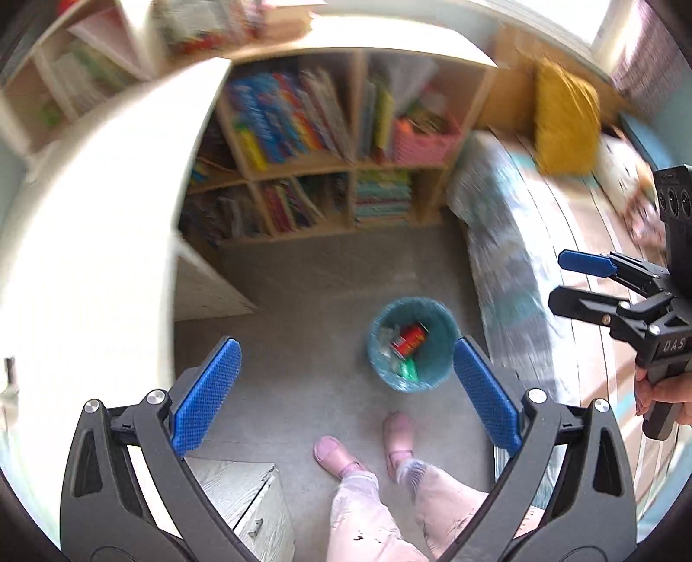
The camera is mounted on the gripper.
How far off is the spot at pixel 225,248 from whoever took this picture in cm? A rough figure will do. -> approx. 101 centimetres
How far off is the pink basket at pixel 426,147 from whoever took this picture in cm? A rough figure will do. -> approx. 64 centimetres
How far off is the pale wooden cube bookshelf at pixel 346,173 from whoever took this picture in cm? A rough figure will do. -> approx. 77 centimetres
